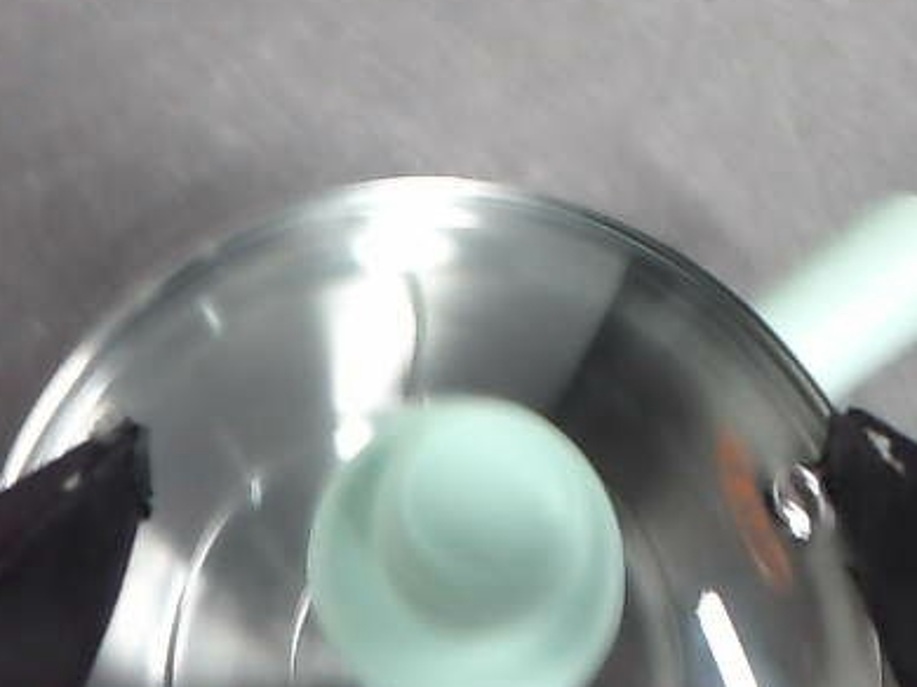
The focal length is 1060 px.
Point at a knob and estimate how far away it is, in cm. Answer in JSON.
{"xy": [466, 570], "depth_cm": 14.6}
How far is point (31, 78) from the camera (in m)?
0.404
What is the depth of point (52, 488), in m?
0.103
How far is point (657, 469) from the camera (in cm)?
20.9
